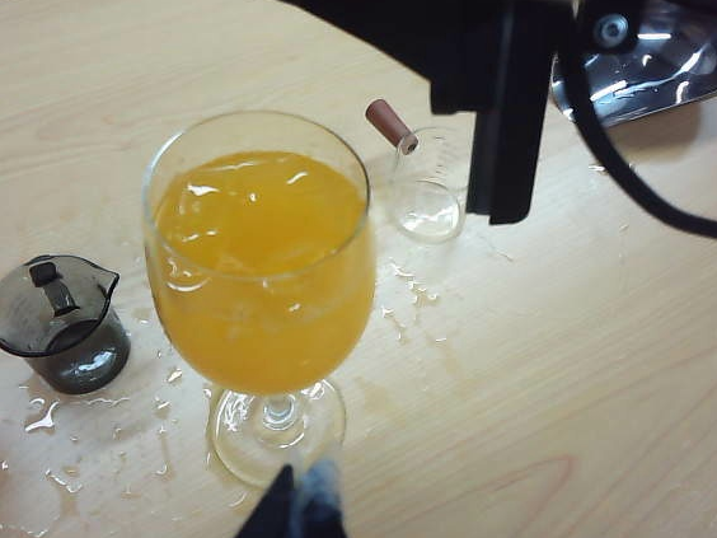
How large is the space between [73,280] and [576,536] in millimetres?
304

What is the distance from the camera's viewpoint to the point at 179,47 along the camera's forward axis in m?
0.502

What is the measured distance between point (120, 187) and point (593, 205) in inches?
13.78

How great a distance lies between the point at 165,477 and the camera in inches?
12.13

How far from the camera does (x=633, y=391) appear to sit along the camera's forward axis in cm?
35.9

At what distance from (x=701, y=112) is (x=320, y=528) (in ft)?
1.550

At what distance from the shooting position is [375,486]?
12.38 inches

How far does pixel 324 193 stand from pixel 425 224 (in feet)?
0.785

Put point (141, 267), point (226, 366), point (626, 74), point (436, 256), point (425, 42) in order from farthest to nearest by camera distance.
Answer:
point (626, 74) > point (436, 256) > point (141, 267) > point (226, 366) > point (425, 42)

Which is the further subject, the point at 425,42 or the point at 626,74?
the point at 626,74

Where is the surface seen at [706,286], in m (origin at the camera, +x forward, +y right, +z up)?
(0.407, 0.243, -0.012)

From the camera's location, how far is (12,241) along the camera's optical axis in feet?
1.245

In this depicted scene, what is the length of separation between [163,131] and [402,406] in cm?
27.8

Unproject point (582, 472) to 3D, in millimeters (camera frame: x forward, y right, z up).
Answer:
(329, 126, -114)

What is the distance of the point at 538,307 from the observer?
15.22 inches

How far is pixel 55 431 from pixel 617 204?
0.408m

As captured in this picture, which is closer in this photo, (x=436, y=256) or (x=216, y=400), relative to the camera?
(x=216, y=400)

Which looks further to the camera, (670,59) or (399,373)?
(670,59)

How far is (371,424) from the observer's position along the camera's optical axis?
33.3 centimetres

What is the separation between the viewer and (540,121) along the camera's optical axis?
0.145 meters

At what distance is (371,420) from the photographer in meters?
0.334

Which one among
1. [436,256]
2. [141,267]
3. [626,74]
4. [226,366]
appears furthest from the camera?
[626,74]

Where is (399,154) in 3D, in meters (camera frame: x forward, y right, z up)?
(0.407, 0.029, 0.081)
